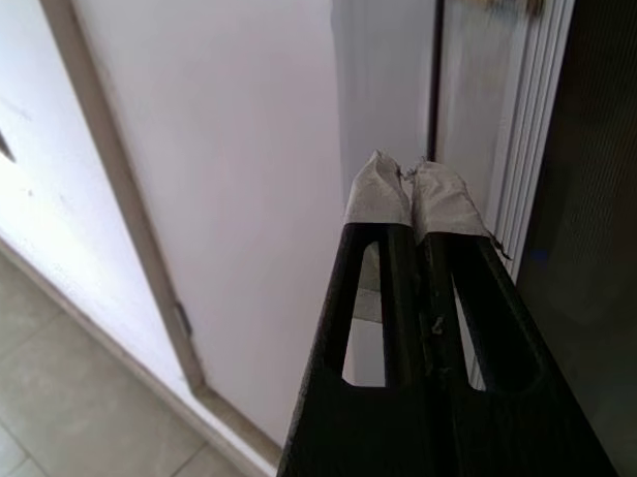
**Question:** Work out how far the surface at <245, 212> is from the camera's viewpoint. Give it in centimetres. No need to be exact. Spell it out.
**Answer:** Seventy-two centimetres

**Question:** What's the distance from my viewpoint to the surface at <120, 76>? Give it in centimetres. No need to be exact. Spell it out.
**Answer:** Seventy-two centimetres

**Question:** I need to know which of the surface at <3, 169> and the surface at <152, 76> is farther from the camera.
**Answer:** The surface at <3, 169>

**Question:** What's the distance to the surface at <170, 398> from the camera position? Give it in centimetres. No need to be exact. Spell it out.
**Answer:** One hundred forty-two centimetres

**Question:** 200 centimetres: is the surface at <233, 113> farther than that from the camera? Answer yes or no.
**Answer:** No

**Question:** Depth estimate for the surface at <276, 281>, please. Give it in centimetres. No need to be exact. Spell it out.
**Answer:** Seventy-eight centimetres

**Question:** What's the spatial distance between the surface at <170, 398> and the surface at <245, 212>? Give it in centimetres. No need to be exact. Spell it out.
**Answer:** Eighty-two centimetres

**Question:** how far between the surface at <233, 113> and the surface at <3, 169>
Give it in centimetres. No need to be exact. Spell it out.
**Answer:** Seventy-eight centimetres

